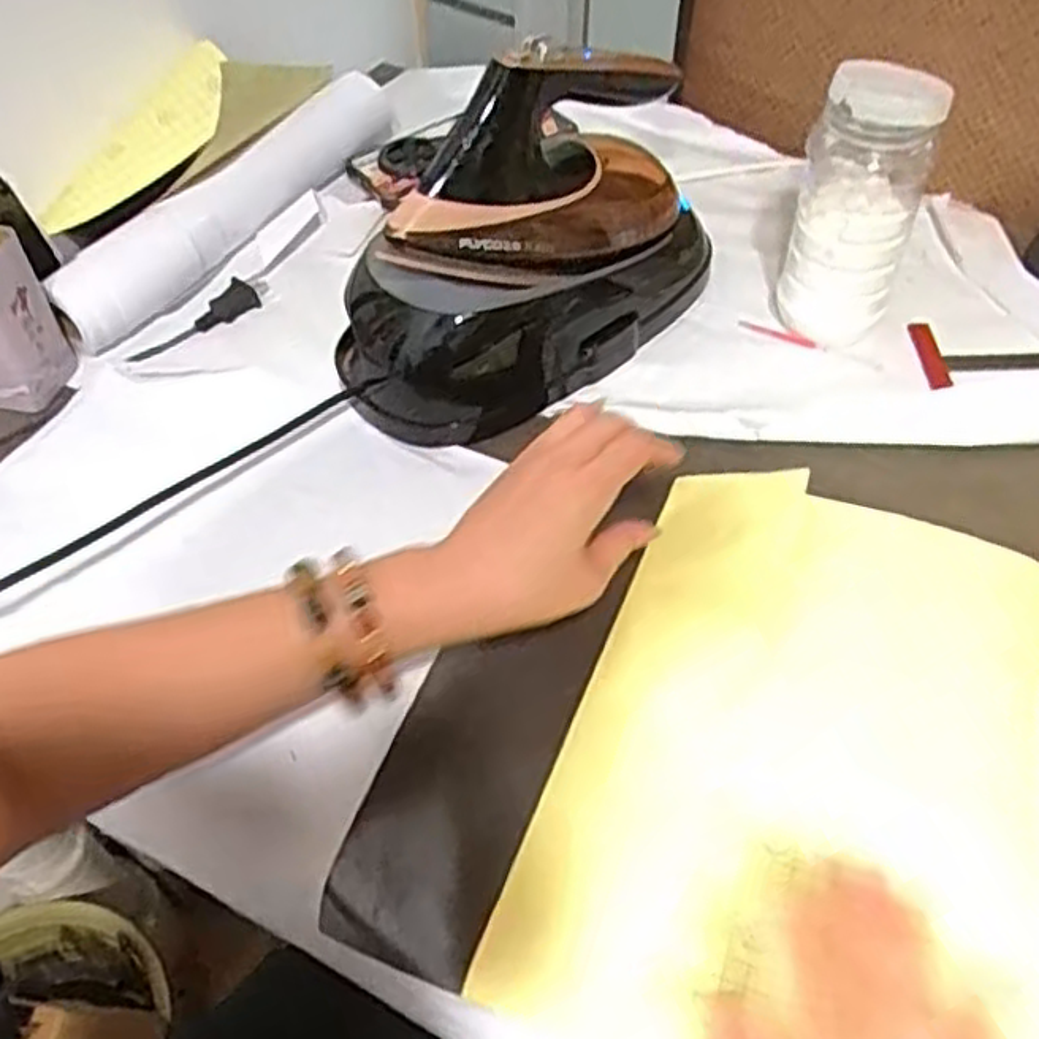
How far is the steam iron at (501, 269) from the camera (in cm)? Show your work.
Edge pixels: (669, 60), (414, 445)
True size across the view ≈ 30.8 cm
Size in the image = √((669 - 414)² + (445 - 60)²) = 462 px
Focal length ≈ 960 px
Depth = focal length × true size / size in the image = 960 × 30.8 / 462 = 64.0 cm
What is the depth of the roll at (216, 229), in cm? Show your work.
Edge pixels: (64, 322), (389, 100)
True size across the view ≈ 32.5 cm
Size in the image = √((389 - 64)² + (322 - 100)²) = 394 px
Depth = focal length × true size / size in the image = 960 × 32.5 / 394 = 79.2 cm
